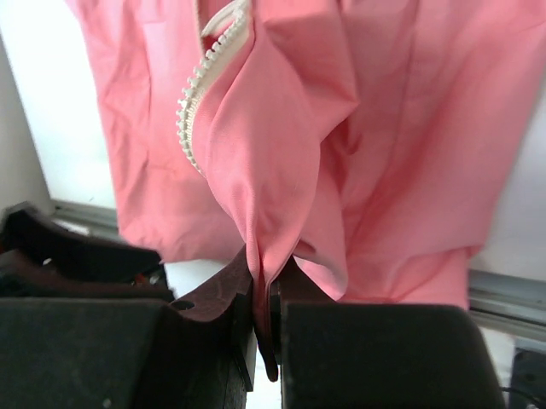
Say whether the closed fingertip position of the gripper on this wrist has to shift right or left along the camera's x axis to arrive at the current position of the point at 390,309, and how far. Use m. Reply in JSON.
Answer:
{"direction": "right", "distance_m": 0.017}

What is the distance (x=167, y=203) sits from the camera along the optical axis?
0.38m

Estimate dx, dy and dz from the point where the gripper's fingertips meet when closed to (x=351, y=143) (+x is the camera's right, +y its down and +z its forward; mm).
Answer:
(62, -65, 115)

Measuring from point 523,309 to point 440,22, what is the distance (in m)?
0.21

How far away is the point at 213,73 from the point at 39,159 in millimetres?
681

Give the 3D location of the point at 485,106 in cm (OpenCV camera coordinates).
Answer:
(12.6, -5.9, 20.4)

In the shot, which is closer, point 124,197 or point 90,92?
point 124,197

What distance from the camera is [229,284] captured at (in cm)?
9.1

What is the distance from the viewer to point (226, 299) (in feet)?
0.26

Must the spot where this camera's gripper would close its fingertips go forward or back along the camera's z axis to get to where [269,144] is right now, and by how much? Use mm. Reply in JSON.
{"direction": "back", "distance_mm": 49}

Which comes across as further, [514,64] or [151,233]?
[151,233]

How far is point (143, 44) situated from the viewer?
1.129ft

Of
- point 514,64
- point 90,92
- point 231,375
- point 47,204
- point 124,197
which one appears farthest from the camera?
point 47,204

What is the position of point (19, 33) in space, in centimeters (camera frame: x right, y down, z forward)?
(-41.5, -26.8, 52.7)

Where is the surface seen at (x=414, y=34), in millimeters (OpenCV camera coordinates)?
(88, -111, 219)

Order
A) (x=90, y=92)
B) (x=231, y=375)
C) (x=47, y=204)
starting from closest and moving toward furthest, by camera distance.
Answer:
(x=231, y=375)
(x=90, y=92)
(x=47, y=204)

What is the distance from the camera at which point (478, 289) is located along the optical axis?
25.5 cm

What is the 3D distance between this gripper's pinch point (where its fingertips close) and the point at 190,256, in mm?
268

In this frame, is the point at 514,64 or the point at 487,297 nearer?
the point at 514,64

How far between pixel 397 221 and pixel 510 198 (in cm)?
7.6

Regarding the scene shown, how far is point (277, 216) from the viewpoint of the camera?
0.326 ft

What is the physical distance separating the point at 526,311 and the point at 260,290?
0.24 m

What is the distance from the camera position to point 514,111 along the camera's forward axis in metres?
0.20

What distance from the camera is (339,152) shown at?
27.2 cm

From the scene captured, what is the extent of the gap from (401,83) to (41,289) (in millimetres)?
266

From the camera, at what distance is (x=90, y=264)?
282 mm
